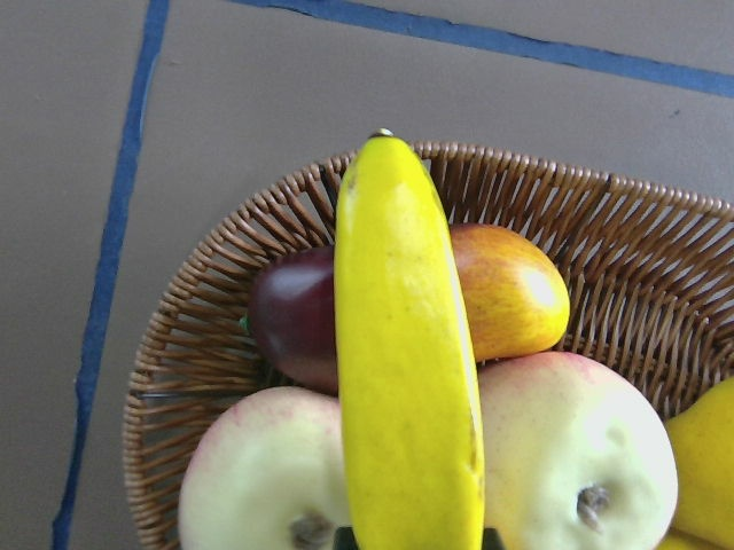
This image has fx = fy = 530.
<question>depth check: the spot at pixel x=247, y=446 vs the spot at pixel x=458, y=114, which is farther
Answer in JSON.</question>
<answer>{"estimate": "spot at pixel x=458, y=114"}</answer>
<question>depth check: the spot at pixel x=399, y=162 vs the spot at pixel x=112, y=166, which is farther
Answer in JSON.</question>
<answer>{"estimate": "spot at pixel x=112, y=166"}</answer>
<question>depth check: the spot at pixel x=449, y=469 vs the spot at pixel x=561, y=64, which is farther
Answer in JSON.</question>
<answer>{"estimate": "spot at pixel x=561, y=64"}</answer>
